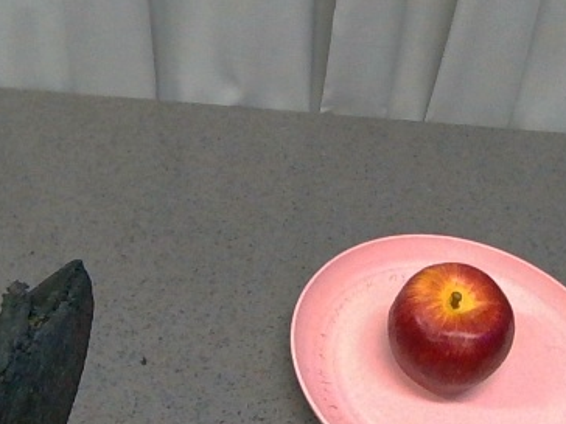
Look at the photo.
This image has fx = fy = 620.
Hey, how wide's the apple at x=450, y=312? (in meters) 0.082 m
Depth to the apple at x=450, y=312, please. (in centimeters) 38.5 cm
